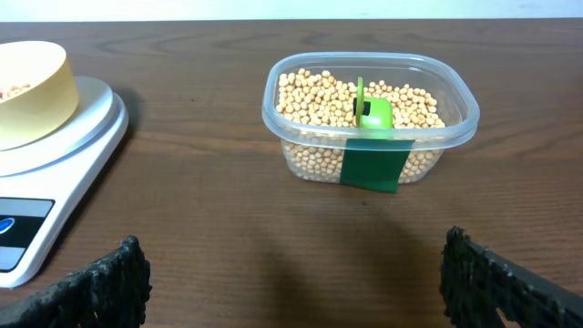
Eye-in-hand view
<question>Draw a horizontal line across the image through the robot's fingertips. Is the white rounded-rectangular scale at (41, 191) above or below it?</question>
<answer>In the image, the white rounded-rectangular scale at (41, 191) is above the robot's fingertips.</answer>
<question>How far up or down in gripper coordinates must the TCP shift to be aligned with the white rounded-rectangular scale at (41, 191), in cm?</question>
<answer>Shift 4.7 centimeters down.</answer>
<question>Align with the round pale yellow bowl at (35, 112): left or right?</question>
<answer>Left.</answer>
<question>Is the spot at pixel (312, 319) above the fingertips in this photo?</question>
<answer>No.</answer>
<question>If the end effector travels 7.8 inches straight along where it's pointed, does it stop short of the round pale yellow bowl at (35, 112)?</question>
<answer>no</answer>
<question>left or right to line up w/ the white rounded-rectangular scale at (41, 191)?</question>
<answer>I'm going with left.</answer>
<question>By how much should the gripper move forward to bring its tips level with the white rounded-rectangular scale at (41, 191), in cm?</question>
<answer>Roughly 13.0 centimeters ahead of the tips.</answer>
